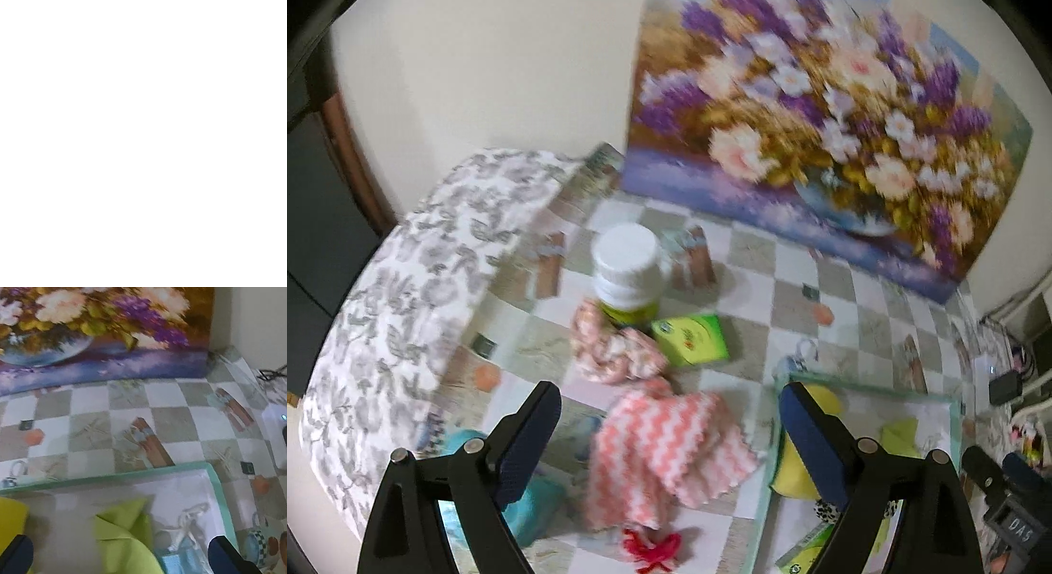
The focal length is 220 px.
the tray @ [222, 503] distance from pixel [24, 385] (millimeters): 366
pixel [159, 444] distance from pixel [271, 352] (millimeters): 386
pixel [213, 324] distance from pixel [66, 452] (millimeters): 386
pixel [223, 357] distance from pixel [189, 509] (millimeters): 347
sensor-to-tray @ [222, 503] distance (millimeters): 236
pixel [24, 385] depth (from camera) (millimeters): 354
